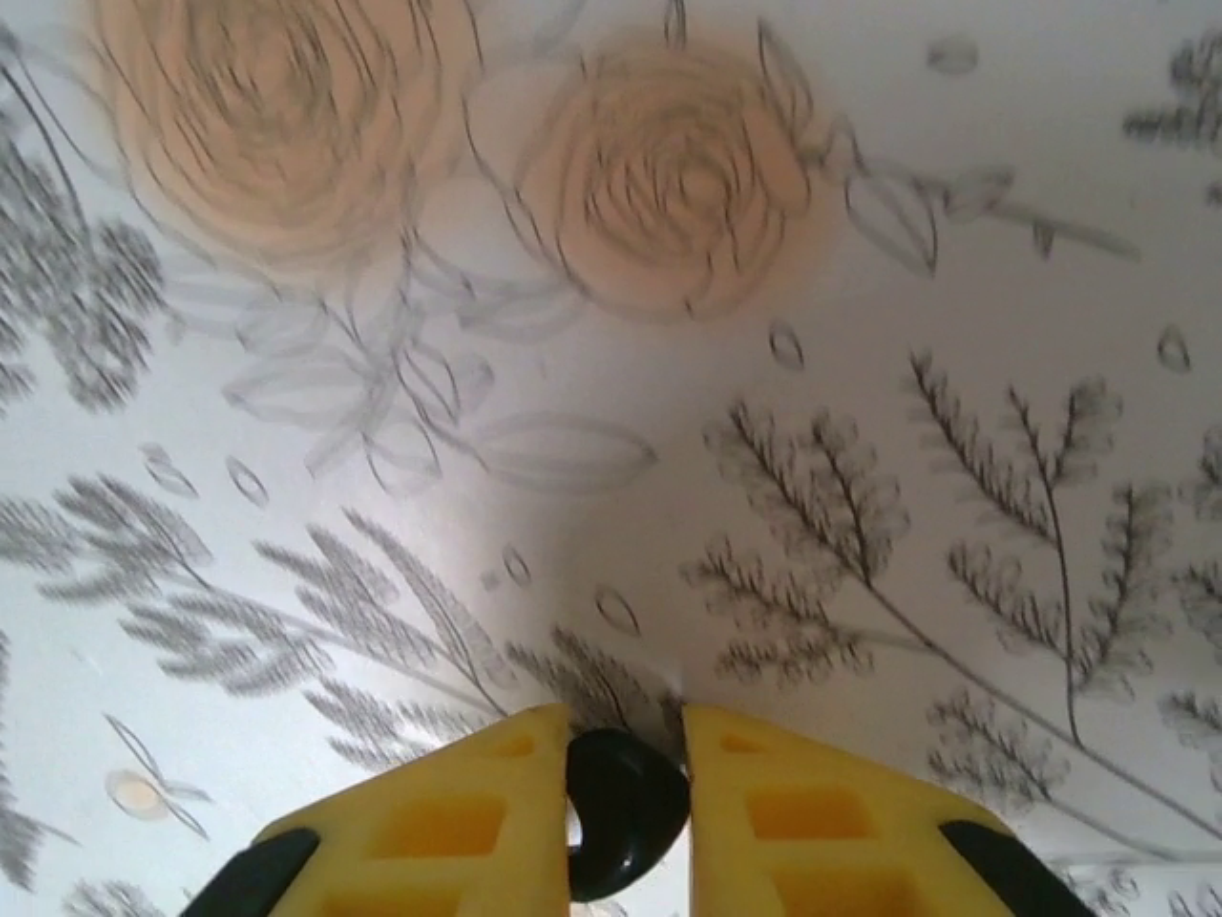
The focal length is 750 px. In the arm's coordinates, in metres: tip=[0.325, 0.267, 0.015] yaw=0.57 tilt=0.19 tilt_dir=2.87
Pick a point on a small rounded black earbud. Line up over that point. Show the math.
Small rounded black earbud: at (621, 812)
Going straight down, the gripper lands at: (626, 742)
Gap right in the image ≈ 0.000 m
Gap up in the image ≈ -0.007 m
Image right, in the arm's axes = (cos(yaw), sin(yaw)) = (cos(0.57), sin(0.57)) = (0.842, 0.540)
Image up, in the arm's axes = (-sin(yaw), cos(yaw)) = (-0.540, 0.842)
Move = gap right × image right + gap up × image up = 0.000 × (0.842, 0.540) + (-0.007) × (-0.540, 0.842) = (0.004, -0.006) m
New position = tip + move = (0.325, 0.267) + (0.004, -0.006) = (0.329, 0.261) m
Length of the move = √(0.004² + (-0.006)²) = 0.007 m
Lined up before moving (within 0.02 m)? 0.007 < 0.02, so yes
